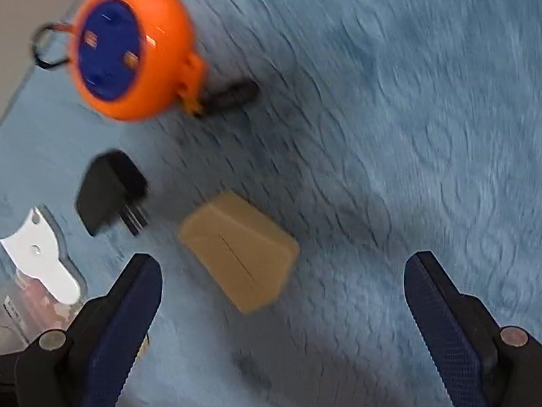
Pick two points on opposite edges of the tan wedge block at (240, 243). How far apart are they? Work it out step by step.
Real size ≈ 5.7 cm
Endpoints: (206, 203), (281, 292)
Size in the image = √((281 - 206)² + (292 - 203)²) = 116 px
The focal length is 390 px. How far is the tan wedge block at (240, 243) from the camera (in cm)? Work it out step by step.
Depth = focal length × real size / size in the image = 390 × 5.7 / 116 = 19.2 cm
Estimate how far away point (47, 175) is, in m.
0.256
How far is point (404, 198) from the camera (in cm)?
15.7
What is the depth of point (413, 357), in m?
0.174
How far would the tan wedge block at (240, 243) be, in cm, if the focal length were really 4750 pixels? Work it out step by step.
Depth = focal length × real size / size in the image = 4750 × 5.7 / 116 = 233.4 cm
